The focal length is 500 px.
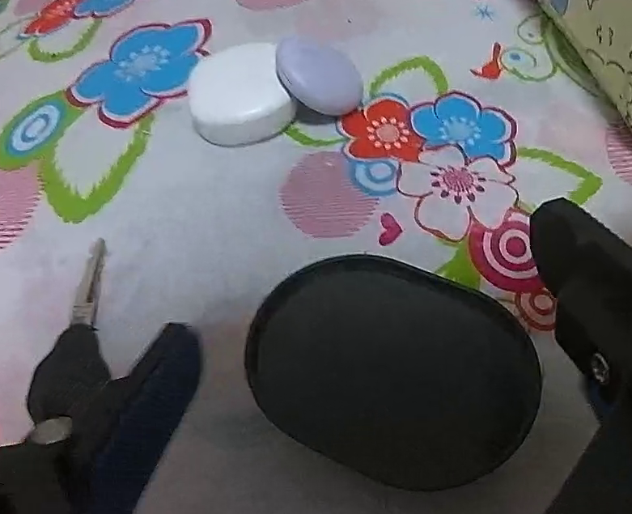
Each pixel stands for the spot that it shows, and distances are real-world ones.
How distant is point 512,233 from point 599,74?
0.308 ft

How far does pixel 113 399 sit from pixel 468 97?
0.17m

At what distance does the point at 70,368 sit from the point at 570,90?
0.729 feet

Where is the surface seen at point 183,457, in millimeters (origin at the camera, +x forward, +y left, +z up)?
(128, 38, -56)

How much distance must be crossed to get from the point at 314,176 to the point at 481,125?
6.9cm

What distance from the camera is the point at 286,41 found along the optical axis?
18.2 centimetres

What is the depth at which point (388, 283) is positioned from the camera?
0.12m

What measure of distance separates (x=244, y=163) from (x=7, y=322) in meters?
0.11

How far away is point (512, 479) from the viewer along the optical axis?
11.2 centimetres

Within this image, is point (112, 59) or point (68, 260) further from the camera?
point (112, 59)

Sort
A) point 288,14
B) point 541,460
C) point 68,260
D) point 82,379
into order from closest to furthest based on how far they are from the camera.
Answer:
point 541,460 → point 82,379 → point 68,260 → point 288,14

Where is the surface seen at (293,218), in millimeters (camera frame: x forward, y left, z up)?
(169, 8, 13)

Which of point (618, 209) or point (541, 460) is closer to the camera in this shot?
point (541, 460)

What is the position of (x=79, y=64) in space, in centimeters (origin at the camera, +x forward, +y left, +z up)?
(25.1, 14.1, 10.5)

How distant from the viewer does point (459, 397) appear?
99 millimetres

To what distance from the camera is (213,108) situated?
0.18 m

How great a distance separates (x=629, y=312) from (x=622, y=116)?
148 millimetres

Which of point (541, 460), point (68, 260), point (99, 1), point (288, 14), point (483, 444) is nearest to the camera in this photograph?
point (483, 444)

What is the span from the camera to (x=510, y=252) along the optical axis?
0.490ft

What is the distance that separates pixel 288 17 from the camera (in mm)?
247

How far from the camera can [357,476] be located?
4.73 inches

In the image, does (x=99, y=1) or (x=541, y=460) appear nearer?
(x=541, y=460)

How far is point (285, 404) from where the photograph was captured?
0.11m
